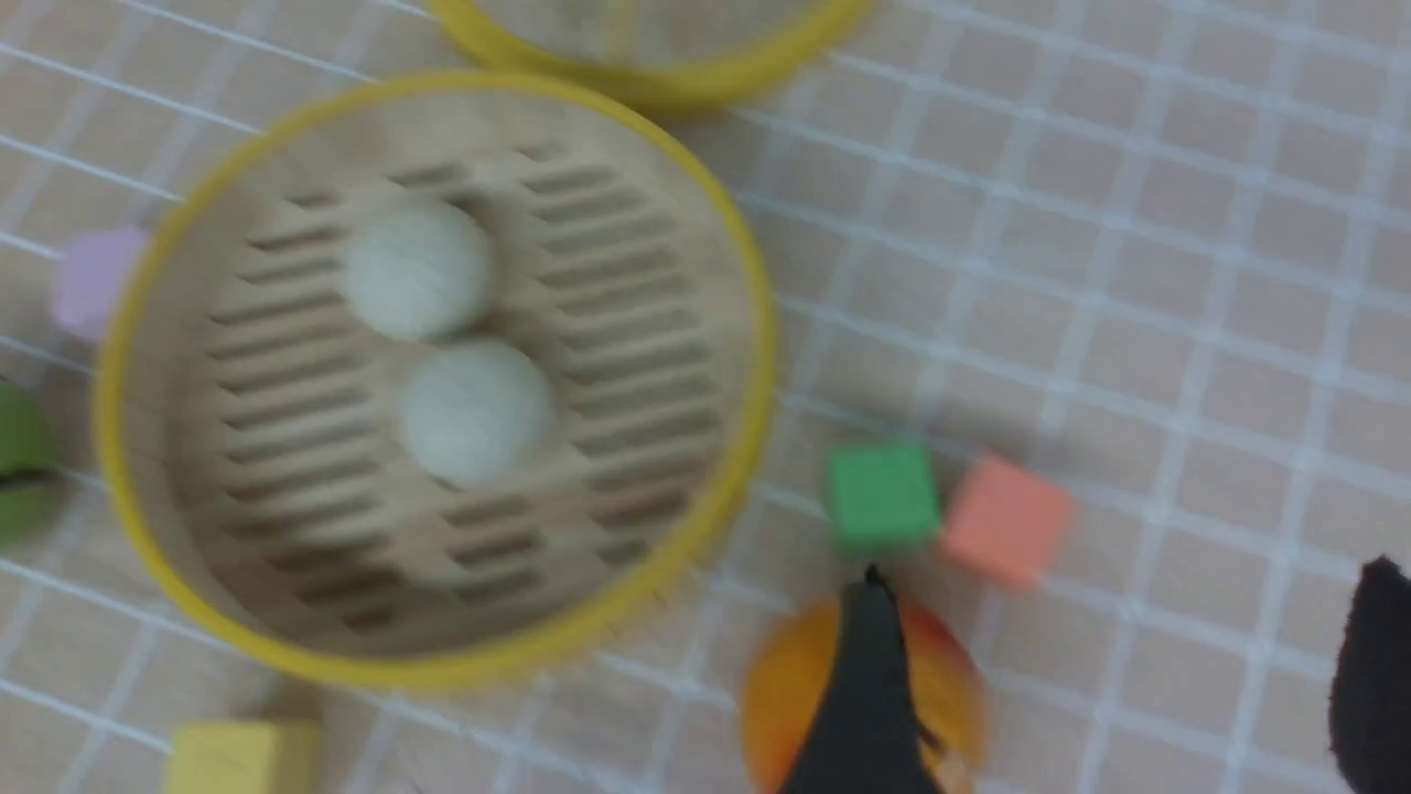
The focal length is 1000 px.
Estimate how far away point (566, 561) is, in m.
0.350
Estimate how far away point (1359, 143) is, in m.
0.427
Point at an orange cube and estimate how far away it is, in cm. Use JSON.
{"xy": [1011, 511], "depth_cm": 34.6}
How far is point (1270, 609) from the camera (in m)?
0.368
